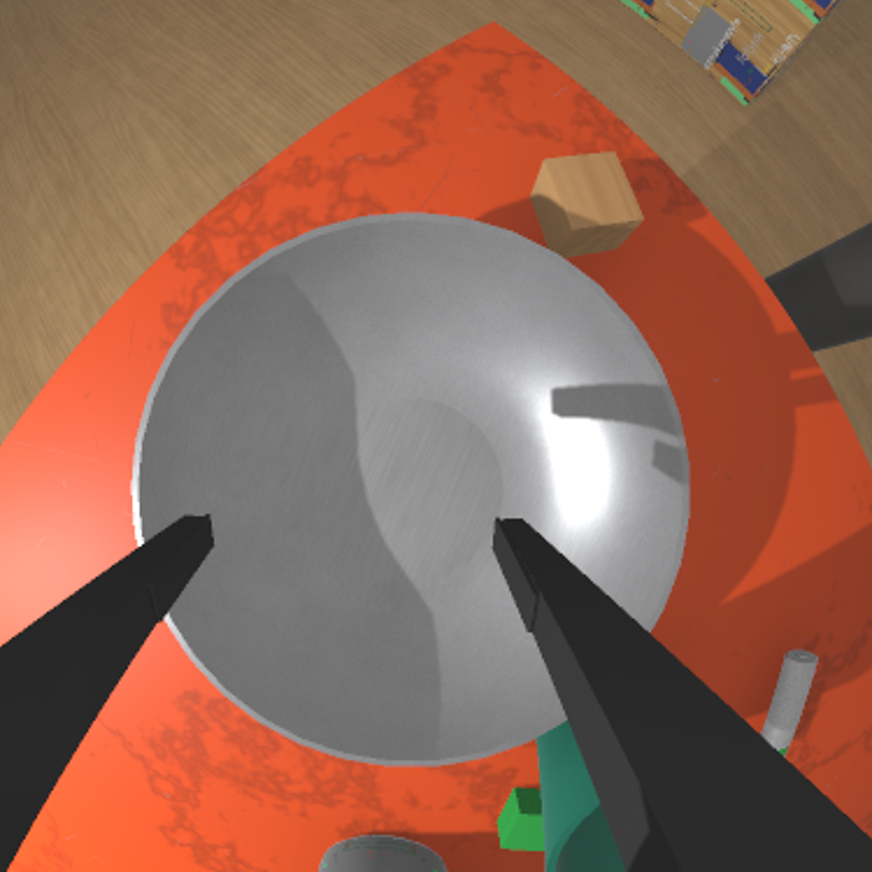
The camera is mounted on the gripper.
The battery at 789,698 left of the gripper?
Answer:
no
Please check if the fingers are aligned to the spot at 254,303 within 5 centimeters.
Answer:
no
The cube at 584,203 is the target. How far do I shift sideways and vertically to align? No need to be exact.
Answer:
9 centimeters right, 10 centimeters up
What vertical offset, in the gripper frame, lies between the battery at 789,698 and the gripper's approach axis? No need to be exact.
Answer:
13 centimeters down
the bowl at 401,475 less than 14 centimeters from the end effector fingertips
Answer:
yes
